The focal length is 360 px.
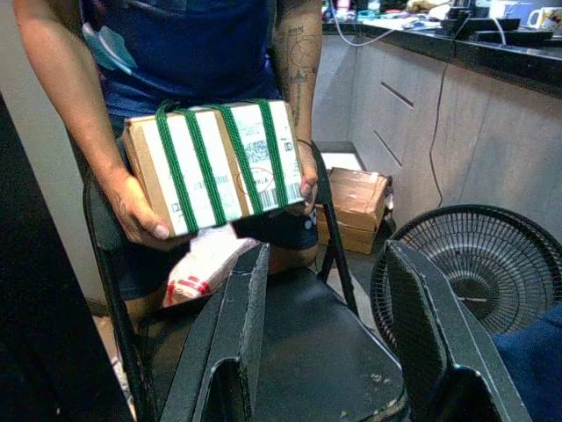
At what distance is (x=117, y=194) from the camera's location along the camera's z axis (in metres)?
0.441

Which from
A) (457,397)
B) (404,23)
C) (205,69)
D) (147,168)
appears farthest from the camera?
(404,23)

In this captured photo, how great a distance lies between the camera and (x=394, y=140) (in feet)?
4.490

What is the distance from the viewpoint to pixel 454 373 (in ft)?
0.215

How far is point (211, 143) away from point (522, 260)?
1.773 ft

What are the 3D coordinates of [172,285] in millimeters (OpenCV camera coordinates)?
(-284, 190, 912)

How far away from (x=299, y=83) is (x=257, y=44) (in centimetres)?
8.9

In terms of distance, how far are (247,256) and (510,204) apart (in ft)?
2.690

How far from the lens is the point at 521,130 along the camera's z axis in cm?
72.3

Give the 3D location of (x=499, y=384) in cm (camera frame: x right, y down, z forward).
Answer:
(3.7, 3.0, 6.2)

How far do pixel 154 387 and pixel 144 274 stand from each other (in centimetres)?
17.1

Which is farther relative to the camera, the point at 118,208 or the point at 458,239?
the point at 458,239

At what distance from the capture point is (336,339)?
0.618 meters

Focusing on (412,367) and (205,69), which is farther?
(205,69)

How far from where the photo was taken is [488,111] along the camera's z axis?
0.821m

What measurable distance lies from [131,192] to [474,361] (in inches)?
17.04

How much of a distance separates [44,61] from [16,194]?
188mm

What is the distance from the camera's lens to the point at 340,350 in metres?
0.599

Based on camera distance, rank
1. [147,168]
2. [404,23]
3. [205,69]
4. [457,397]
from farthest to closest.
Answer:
[404,23], [205,69], [147,168], [457,397]

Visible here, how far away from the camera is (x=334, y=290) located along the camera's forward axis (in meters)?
0.719

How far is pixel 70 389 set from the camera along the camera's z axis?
408 mm

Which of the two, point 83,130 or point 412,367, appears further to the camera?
point 83,130

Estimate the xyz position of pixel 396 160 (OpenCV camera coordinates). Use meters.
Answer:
(0.423, -0.188, 1.352)
